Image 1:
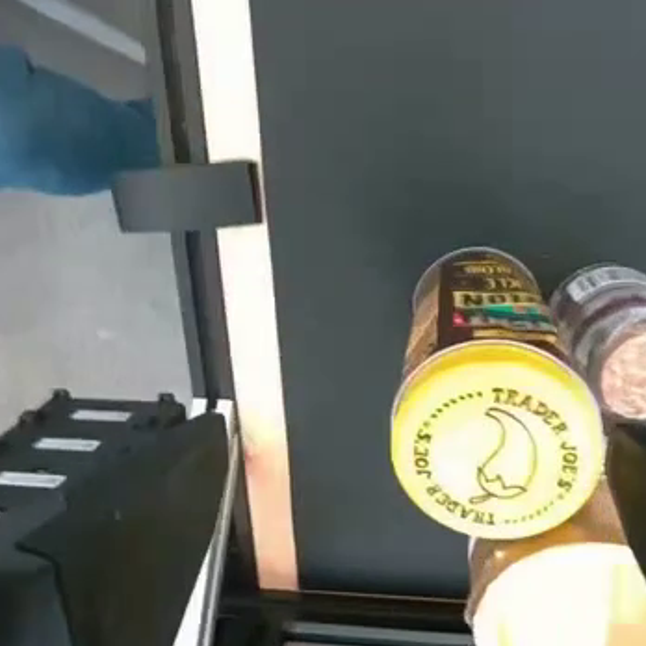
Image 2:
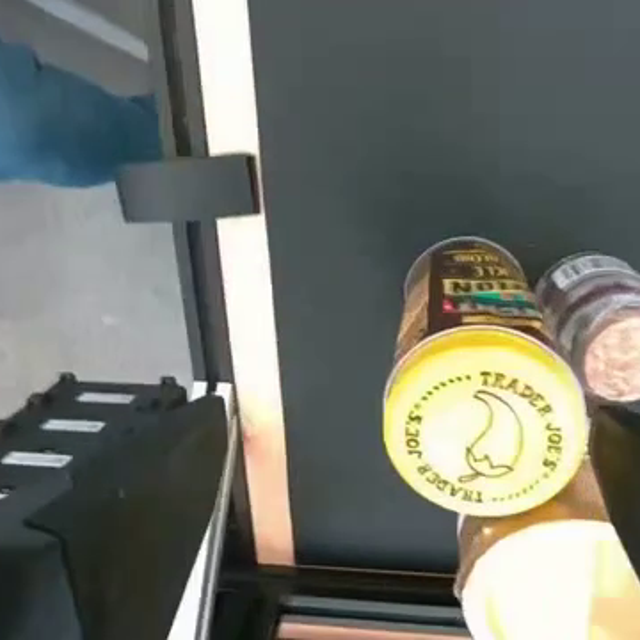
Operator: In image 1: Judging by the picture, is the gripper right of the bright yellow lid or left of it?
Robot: left
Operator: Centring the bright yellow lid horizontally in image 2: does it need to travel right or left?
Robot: left
